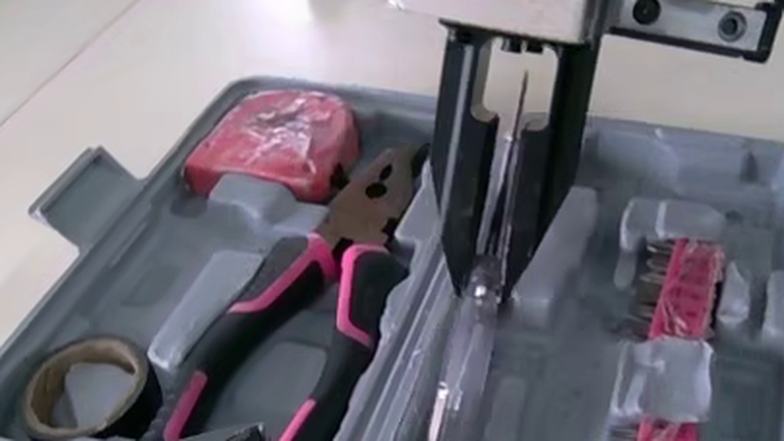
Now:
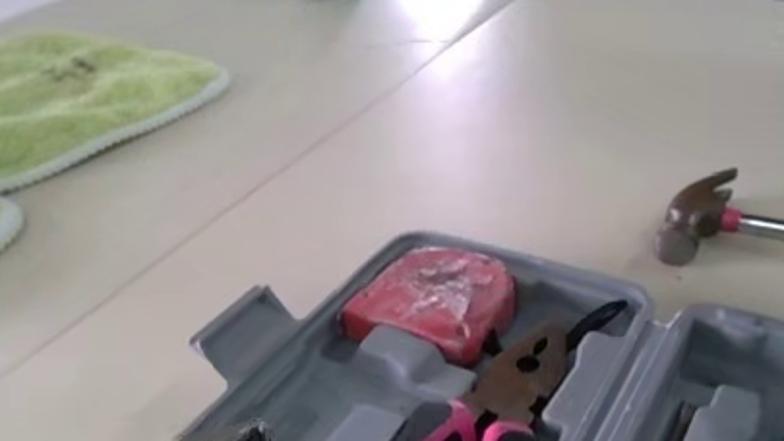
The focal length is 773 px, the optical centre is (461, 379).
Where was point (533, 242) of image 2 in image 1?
[371, 78]
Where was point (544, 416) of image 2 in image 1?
[397, 236]
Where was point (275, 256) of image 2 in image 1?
[107, 123]
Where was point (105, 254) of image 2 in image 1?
out of view
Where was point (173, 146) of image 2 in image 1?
out of view
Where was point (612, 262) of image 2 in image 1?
hidden
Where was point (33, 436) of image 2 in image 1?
out of view
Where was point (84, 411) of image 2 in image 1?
out of view
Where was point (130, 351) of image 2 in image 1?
out of view
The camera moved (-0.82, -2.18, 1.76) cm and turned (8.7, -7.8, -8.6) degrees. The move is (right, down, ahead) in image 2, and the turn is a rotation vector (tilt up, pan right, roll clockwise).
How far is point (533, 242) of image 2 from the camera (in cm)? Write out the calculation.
Same point in image 1: (371, 78)
Lens distortion: small
Corrected for the turn = (371, 78) rotated by (-8.7, 7.8, 8.6) degrees = (513, 205)
Shift in y = 205 − 242 = -37 px
Pixels from centre = 205 − 379 = -174 px
Depth = (focal length × move down − pixels from centre × move ahead) / shift = (773 × (-2.18) − (-174) × 1.76) / (-37) = (-1685.14 − (-306.24)) / (-37) = -1378.9 / (-37) = 37.3 cm
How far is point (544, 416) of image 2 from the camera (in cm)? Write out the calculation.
Same point in image 1: (397, 236)
Lens distortion: small
Corrected for the turn = (397, 236) rotated by (-8.7, 7.8, 8.6) degrees = (515, 355)
Shift in y = 355 − 416 = -61 px
Pixels from centre = 355 − 379 = -24 px
Depth = (focal length × move down − pixels from centre × move ahead) / shift = (773 × (-2.18) − (-24) × 1.76) / (-61) = (-1685.14 − (-42.24)) / (-61) = -1642.9 / (-61) = 26.9 cm
